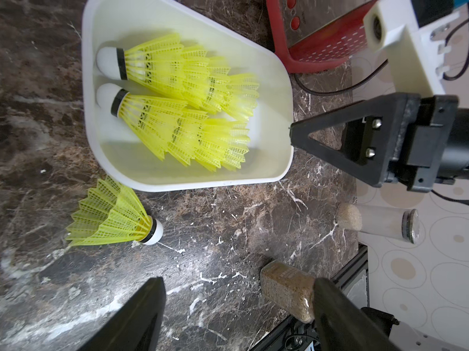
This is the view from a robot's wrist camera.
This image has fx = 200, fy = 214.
Is the gripper going to be short of the white storage box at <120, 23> even after moving 30 cm in the direction it points? no
Which way should you move, and how far in each direction, so you point directly at the white storage box in centimetres? It needs 10.7 cm left and 12.3 cm up.
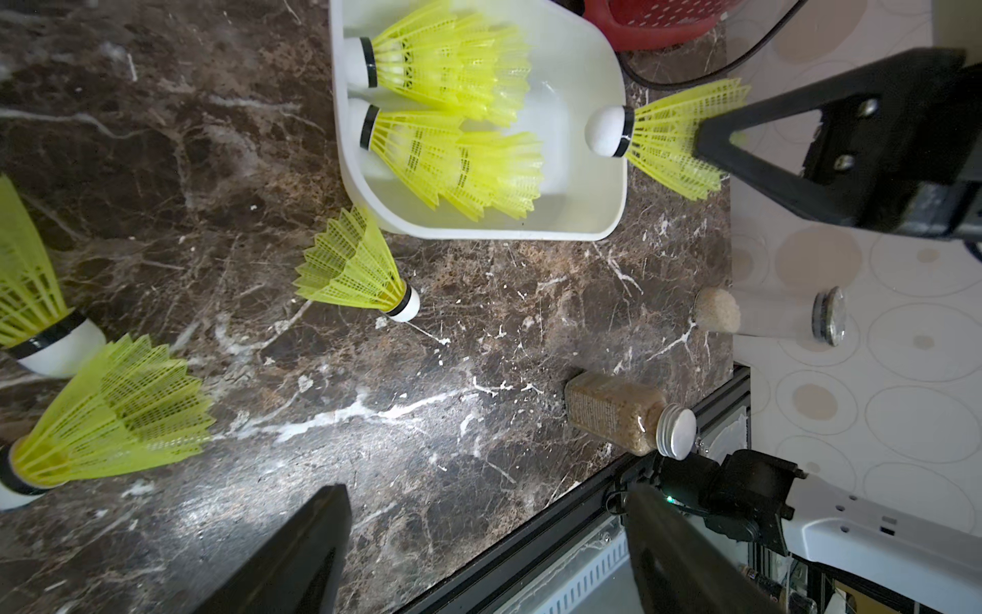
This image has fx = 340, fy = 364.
Is the gripper going to be short of the shuttlecock at <117, 420> even after moving 3 cm in the direction it points? yes
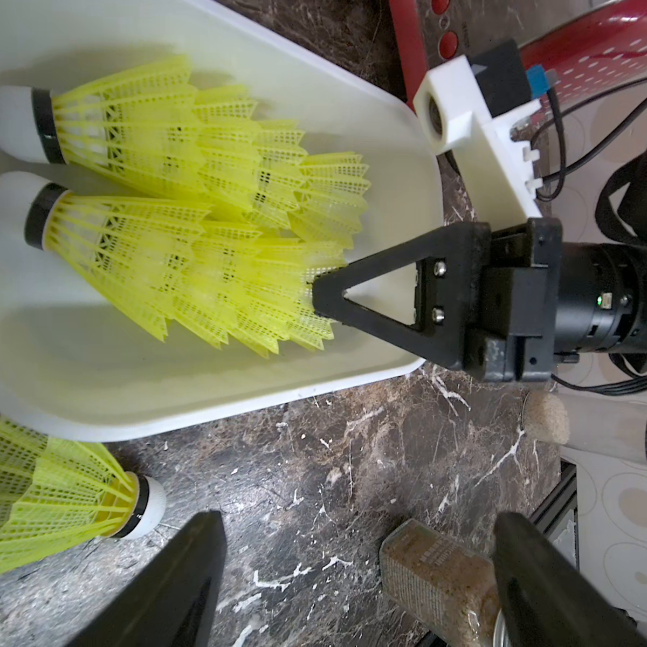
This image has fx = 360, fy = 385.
Is the gripper going to be short of the white storage box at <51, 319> even after moving 14 cm in the direction it points? no
